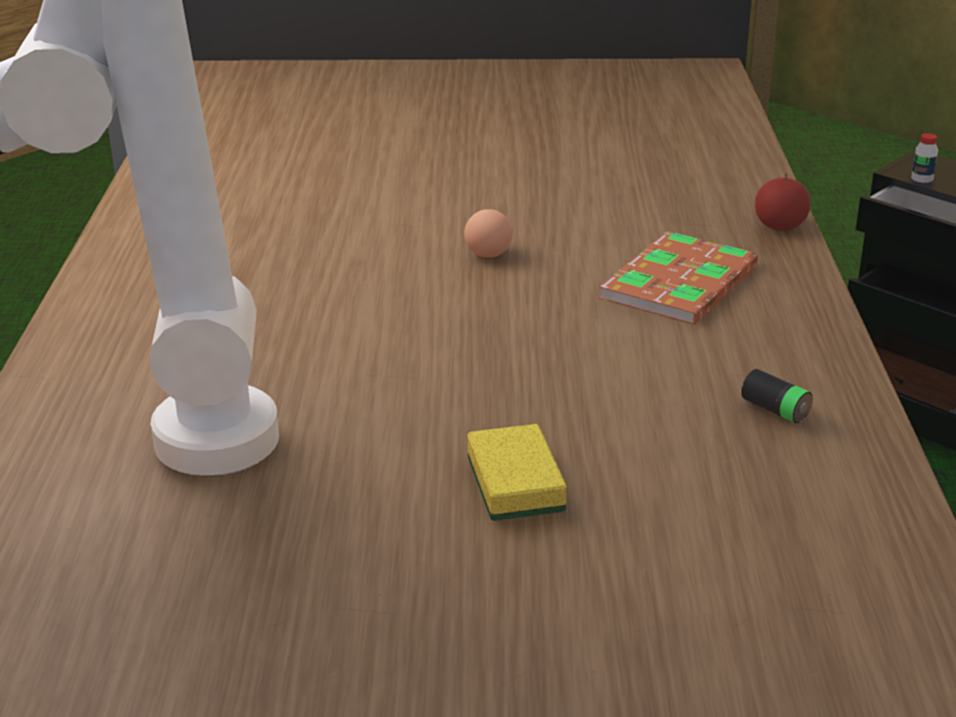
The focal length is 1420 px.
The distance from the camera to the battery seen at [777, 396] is 1.36 metres.
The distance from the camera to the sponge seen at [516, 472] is 1.25 metres.
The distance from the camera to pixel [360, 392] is 1.42 metres.
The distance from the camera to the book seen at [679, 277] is 1.60 metres.
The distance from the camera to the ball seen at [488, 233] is 1.65 metres.
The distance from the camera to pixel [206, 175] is 1.19 metres.
